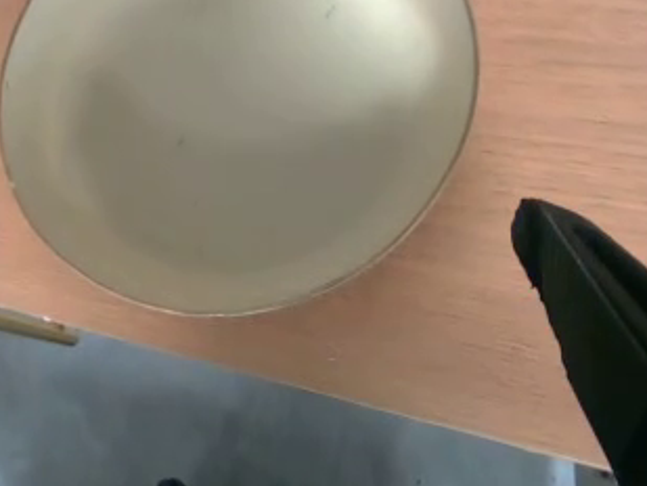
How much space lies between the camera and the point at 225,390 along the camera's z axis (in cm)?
98.8

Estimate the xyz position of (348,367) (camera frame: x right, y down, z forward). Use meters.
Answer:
(0.007, 0.042, 0.236)

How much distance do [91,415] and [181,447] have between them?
149mm

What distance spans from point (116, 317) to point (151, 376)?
2.619 ft

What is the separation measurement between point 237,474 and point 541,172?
83.5cm

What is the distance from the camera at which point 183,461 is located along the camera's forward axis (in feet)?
3.214

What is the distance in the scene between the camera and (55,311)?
242 millimetres

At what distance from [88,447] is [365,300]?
88.9 cm

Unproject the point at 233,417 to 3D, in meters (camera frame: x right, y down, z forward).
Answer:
(-0.133, 0.252, 0.984)

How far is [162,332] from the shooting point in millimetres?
240

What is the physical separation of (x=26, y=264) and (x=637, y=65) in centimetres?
22.6

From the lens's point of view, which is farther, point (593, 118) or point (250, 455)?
point (250, 455)

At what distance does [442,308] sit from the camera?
0.236 meters

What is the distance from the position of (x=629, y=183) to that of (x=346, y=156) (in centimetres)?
9.0

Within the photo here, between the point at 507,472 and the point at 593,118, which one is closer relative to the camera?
the point at 593,118

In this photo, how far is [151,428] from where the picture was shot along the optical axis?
0.990m

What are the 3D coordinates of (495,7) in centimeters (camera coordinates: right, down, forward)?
(5.8, -8.2, 24.9)

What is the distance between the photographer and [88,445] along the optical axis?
0.996 meters

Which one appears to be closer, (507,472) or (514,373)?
(514,373)

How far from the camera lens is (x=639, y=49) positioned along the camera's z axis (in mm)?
244

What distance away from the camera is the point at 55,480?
0.995 meters
